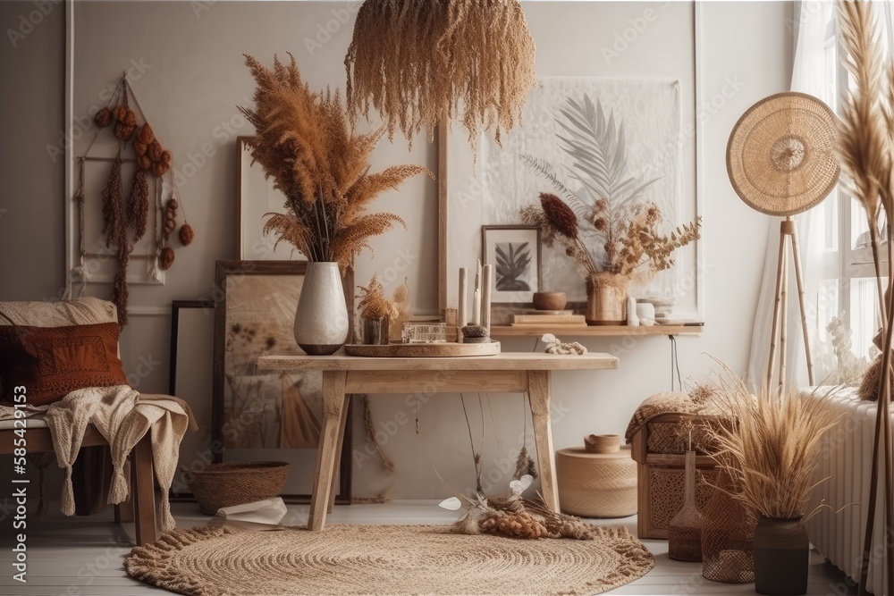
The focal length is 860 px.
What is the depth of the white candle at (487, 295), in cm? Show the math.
Opposite edges: (489, 264), (487, 335)
Actual span: about 33.3 cm
Span in pixels = sqrt((489 - 487)^2 + (335 - 264)^2) = 71 px
Distance = focal length * actual span / span in pixels = 860 * 33.3 / 71 = 403.4 cm
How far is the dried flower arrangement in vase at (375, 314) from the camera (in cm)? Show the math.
Opposite edges: (374, 275), (383, 344)
Actual span: about 32.8 cm
Span in pixels = sqrt((383 - 374)^2 + (344 - 275)^2) = 70 px
Distance = focal length * actual span / span in pixels = 860 * 32.8 / 70 = 403.0 cm
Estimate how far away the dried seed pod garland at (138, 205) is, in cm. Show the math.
Opposite edges: (140, 167), (134, 243)
Actual span: about 40.1 cm
Span in pixels = sqrt((140 - 134)^2 + (243 - 167)^2) = 76 px
Distance = focal length * actual span / span in pixels = 860 * 40.1 / 76 = 453.8 cm
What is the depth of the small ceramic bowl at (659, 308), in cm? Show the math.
Opposite edges: (636, 302), (674, 305)
Actual span: about 20.1 cm
Span in pixels = sqrt((674 - 636)^2 + (305 - 302)^2) = 38 px
Distance = focal length * actual span / span in pixels = 860 * 20.1 / 38 = 454.9 cm
